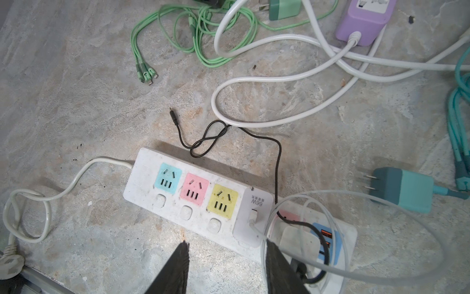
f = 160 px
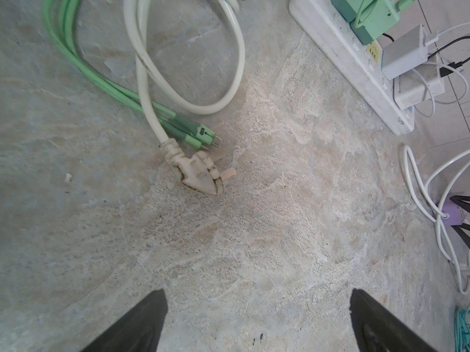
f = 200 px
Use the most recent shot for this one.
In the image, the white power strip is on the right.
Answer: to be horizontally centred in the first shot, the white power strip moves right.
